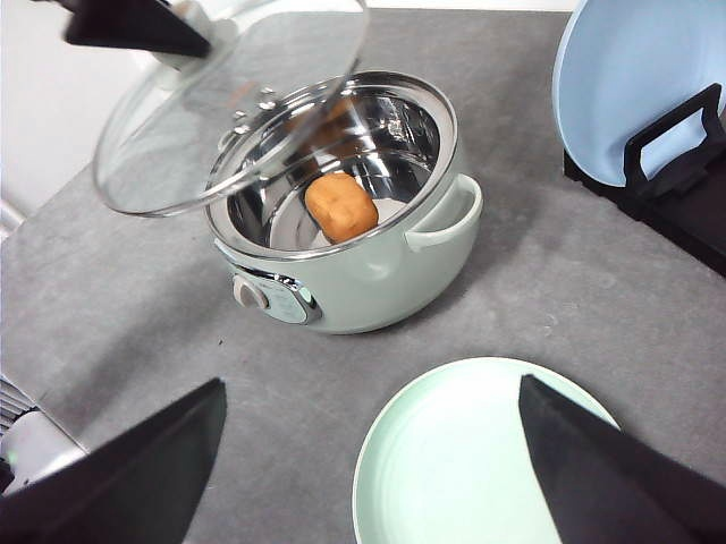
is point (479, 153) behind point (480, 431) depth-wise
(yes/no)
Yes.

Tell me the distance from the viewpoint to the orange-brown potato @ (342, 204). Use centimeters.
About 46.7 centimeters.

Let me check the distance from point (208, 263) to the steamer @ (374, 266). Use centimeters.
About 29.8 centimeters.

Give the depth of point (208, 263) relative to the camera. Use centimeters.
About 62.2 centimeters.

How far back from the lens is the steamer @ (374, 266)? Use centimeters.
About 40.2 centimeters.

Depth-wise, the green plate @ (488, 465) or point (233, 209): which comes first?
The green plate @ (488, 465).

